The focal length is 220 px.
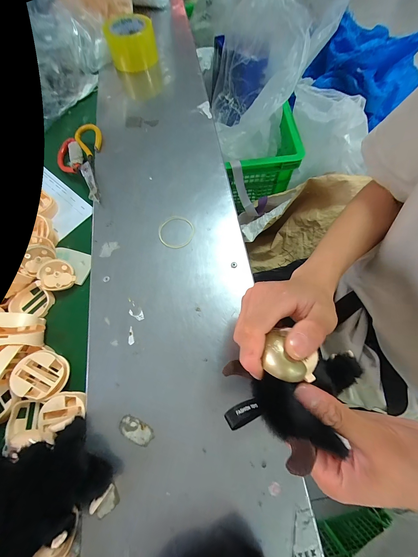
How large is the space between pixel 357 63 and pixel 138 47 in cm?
89.2

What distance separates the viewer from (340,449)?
15.6cm

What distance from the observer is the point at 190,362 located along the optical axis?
0.285m

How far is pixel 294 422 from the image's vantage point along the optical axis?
0.559 ft

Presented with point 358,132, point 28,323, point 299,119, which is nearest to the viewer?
point 28,323

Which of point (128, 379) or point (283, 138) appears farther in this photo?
point (283, 138)

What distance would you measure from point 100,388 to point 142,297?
125 mm

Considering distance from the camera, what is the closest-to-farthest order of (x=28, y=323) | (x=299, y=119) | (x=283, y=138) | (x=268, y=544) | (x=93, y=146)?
(x=268, y=544) < (x=28, y=323) < (x=93, y=146) < (x=299, y=119) < (x=283, y=138)

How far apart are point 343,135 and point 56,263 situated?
0.719 m

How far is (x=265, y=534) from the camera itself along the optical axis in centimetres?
22.4

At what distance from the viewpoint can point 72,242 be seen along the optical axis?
39.2 centimetres

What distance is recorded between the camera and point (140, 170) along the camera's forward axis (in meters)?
0.395

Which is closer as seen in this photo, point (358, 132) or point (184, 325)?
point (184, 325)

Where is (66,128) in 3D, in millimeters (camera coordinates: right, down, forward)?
(-346, -364, 540)

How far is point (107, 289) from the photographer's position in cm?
32.7

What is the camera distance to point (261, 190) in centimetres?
76.9

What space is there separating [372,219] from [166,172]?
0.331m

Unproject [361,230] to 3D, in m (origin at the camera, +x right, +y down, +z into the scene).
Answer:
(0.205, -0.065, 0.299)

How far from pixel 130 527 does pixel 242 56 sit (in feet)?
3.332

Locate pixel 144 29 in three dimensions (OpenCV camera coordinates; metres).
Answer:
(-0.138, -0.530, 0.474)

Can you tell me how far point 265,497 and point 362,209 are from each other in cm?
37.1

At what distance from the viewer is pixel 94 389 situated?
28.2cm

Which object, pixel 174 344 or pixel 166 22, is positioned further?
pixel 166 22
